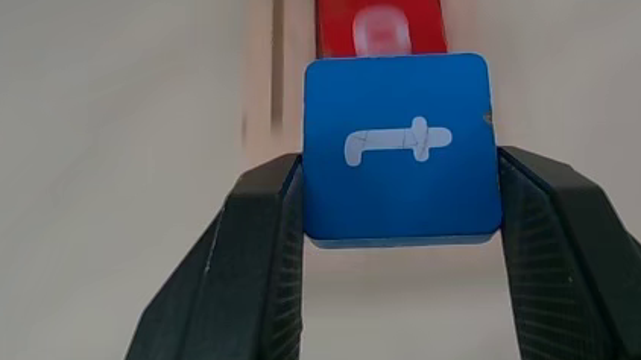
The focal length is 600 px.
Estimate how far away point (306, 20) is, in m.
0.175
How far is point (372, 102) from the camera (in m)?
0.099
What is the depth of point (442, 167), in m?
0.094
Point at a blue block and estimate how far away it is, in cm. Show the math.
Location: (398, 135)
Edge pixels: (302, 154), (493, 146)
Span in the image = √((493 − 302)² + (154 − 146)²) = 191 px
Real span ≈ 3.1 cm
Distance = focal length × real span / span in the image = 600 × 3.1 / 191 = 9.7 cm
